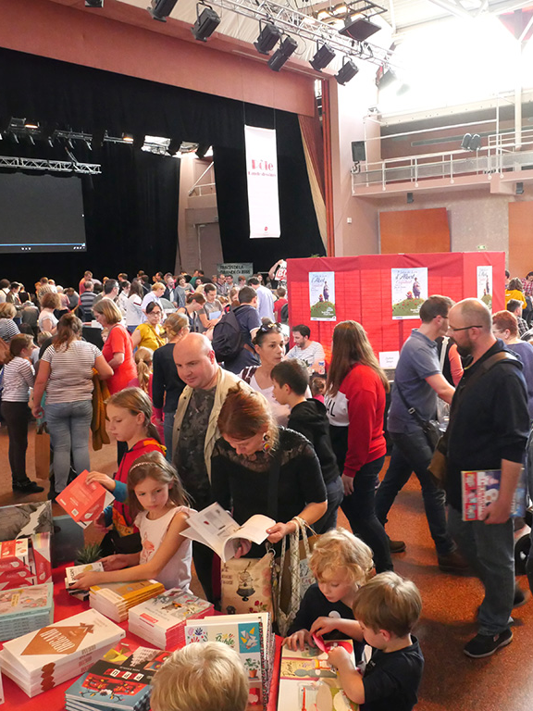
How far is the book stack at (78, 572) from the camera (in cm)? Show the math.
Opposite edges: (84, 563), (83, 601)
Physical size ≈ 13.1 cm
Size in the image = sqrt((84 - 83)^2 + (601 - 563)^2) = 38 px
Focal length ≈ 620 px
Depth = focal length * physical size / size in the image = 620 * 13.1 / 38 = 213.7 cm
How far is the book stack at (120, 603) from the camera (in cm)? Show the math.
Opposite edges: (89, 596), (165, 590)
Physical size ≈ 24.9 cm
Size in the image = sqrt((165 - 89)^2 + (596 - 590)^2) = 76 px
Depth = focal length * physical size / size in the image = 620 * 24.9 / 76 = 203.1 cm
